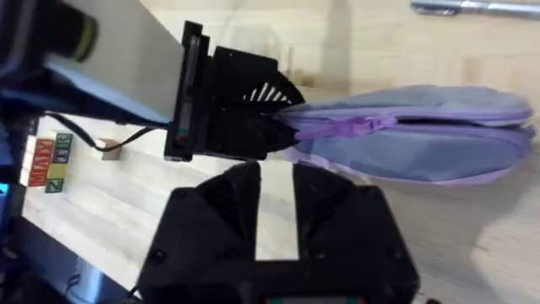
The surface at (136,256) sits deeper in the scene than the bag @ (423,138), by 0.277 meters.
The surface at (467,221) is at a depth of 0.280 meters.
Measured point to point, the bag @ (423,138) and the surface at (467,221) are 0.119 meters apart.
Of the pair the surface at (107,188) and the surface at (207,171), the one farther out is the surface at (107,188).
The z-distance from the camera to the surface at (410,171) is 0.254 meters.
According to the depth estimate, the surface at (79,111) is 0.215 meters from the camera.
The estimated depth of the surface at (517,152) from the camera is 0.216 meters.
